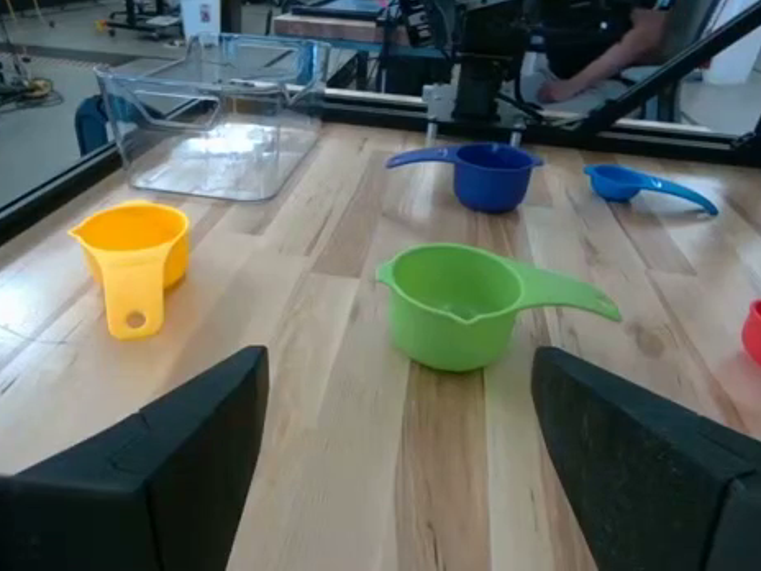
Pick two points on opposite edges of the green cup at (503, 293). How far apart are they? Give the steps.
Real size ≈ 11.4 cm
Edges: (389, 321), (569, 277)
Apparent size = √((569 - 389)² + (321 - 277)²) = 185 px
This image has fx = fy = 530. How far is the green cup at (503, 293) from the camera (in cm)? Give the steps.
Depth = focal length × real size / apparent size = 530 × 11.4 / 185 = 32.7 cm
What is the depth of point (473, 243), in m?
0.449
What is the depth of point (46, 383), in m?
0.287
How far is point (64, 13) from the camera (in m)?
5.480
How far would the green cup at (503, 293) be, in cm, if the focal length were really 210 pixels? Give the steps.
Depth = focal length × real size / apparent size = 210 × 11.4 / 185 = 12.9 cm
